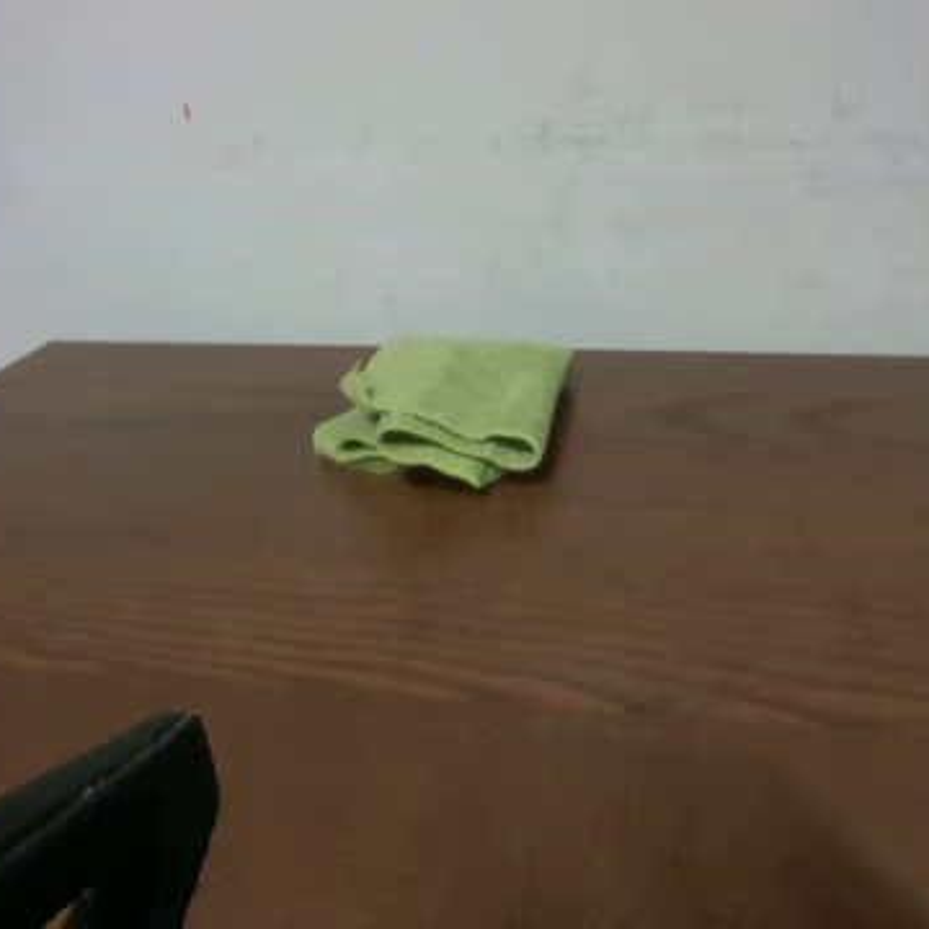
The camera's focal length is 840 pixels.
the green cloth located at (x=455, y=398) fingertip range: 0.400 metres
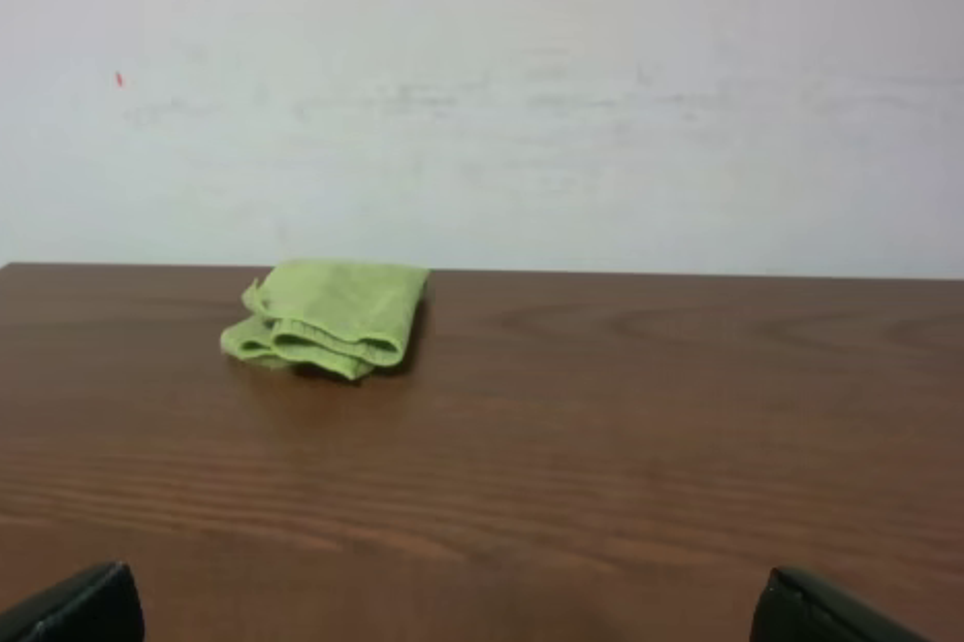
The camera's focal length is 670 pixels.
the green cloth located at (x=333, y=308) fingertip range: 0.401 metres
